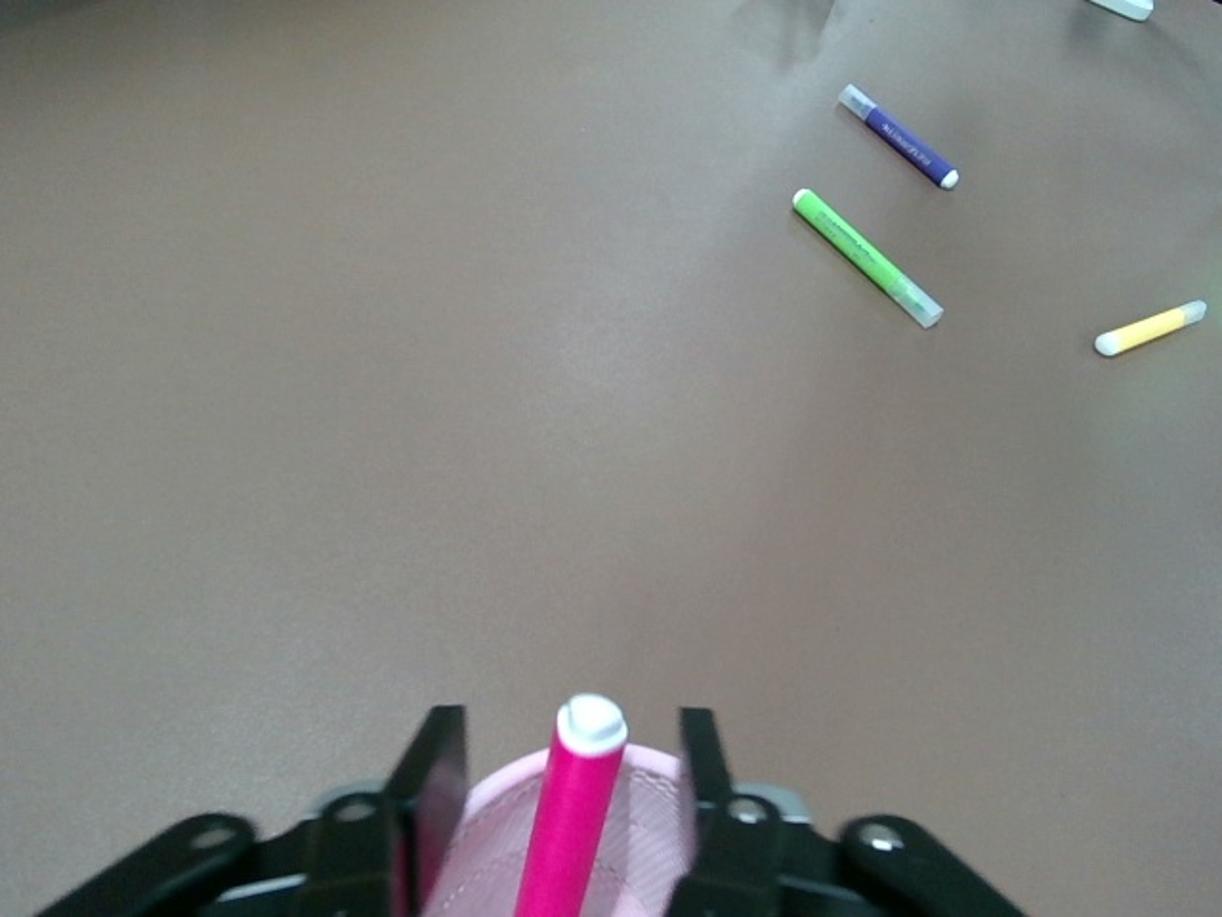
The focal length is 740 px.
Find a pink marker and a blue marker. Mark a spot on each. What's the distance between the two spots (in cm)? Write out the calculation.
Pink marker: at (592, 730), depth ~ 14.3 cm
Blue marker: at (854, 100), depth ~ 61.7 cm
Gap across the image ~ 41.3 cm
Depth gap = 61.7 - 14.3 = 47.4 cm
Distance = sqrt(gap across the image**2 + depth gap**2) = sqrt(41.3**2 + 47.4**2) = 62.9 cm
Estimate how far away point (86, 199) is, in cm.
36.3
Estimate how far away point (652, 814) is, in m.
0.164
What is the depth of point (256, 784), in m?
0.230
